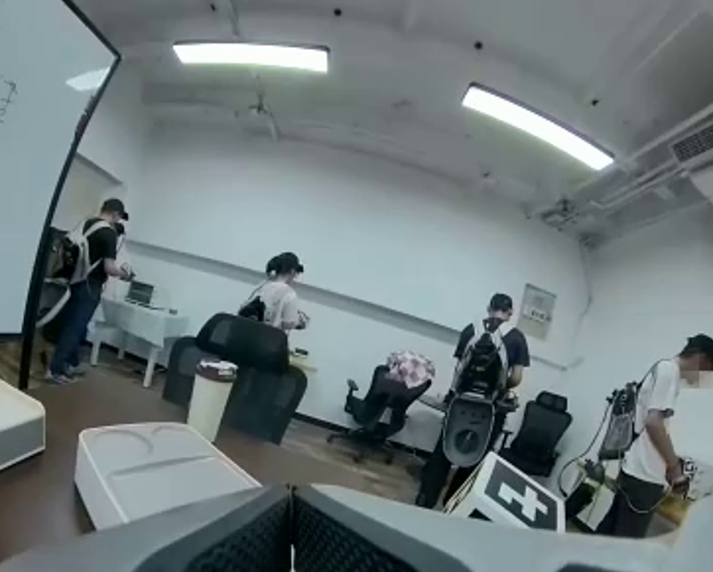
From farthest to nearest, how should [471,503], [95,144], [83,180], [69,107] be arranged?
[83,180] → [95,144] → [69,107] → [471,503]

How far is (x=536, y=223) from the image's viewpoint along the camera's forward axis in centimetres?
342.9

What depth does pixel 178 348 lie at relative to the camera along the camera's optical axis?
89.4 cm

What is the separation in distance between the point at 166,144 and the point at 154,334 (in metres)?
2.416

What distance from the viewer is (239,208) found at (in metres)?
3.106

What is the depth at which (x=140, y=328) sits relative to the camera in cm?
246.2

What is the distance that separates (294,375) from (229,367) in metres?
0.493

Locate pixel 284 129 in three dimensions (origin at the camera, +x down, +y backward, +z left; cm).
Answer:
(-175.1, -311.9, 71.6)

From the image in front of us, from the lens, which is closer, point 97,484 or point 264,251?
point 97,484

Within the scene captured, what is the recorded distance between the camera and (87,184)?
2.676 m

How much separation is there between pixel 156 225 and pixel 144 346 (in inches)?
56.70

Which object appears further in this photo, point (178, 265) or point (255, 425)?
point (178, 265)

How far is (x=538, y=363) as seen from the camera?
10.455ft

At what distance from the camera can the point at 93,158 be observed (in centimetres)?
234.3

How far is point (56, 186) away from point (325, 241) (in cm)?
263.4

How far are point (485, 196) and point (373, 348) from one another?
2122 mm

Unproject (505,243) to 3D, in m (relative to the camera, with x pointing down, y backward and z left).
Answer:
(-0.497, -3.339, -1.658)

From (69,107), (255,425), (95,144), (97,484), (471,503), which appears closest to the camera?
(471,503)

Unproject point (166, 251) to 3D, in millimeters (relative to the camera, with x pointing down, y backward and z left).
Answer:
(-476, -3003, 2152)

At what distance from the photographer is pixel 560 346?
10.690 ft

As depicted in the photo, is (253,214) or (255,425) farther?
(253,214)

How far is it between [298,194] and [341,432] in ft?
8.350

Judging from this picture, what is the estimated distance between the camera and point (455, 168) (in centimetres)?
319.7
